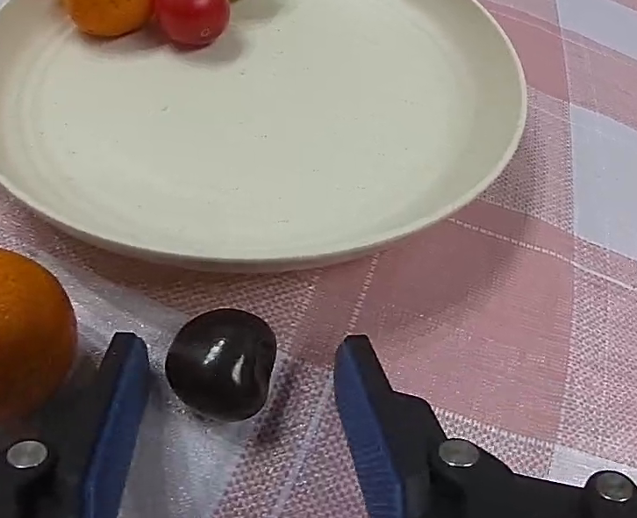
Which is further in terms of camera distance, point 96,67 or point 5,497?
point 96,67

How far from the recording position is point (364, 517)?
0.12m

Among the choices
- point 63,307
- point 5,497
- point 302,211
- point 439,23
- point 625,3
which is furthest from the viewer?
point 625,3

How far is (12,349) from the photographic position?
0.316ft

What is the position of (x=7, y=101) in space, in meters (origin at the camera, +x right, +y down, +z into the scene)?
(-0.109, -0.055, 0.161)

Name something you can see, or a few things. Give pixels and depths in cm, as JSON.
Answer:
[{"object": "dark plum", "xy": [222, 377], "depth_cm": 11.2}]

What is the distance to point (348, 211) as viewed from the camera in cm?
16.0

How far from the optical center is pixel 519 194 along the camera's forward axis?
0.18m

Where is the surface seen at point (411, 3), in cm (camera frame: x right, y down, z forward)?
(4.5, -11.2, 21.8)

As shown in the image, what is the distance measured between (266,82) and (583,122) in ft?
0.45

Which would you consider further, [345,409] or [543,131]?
[543,131]

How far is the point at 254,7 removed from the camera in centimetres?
21.5

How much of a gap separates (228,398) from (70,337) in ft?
0.13

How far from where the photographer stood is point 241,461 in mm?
119

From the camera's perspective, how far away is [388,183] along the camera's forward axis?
0.17 meters

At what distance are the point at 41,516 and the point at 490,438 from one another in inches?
4.17

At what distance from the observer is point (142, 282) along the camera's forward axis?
14.2cm

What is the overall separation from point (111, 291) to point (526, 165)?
0.15 meters
